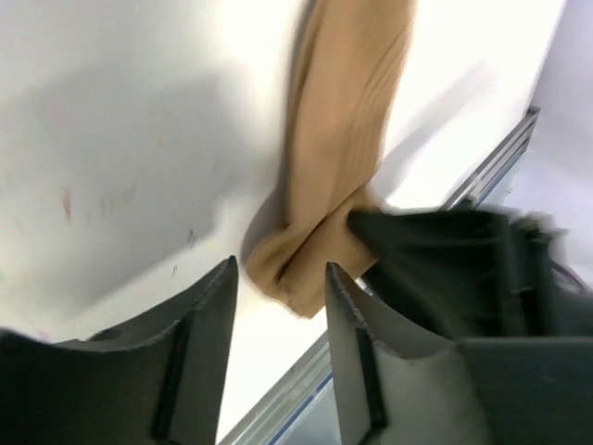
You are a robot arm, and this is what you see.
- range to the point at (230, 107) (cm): 14.0
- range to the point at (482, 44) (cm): 28.2
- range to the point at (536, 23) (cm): 35.1
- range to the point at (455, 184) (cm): 39.3
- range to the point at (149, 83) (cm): 11.5
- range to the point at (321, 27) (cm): 14.1
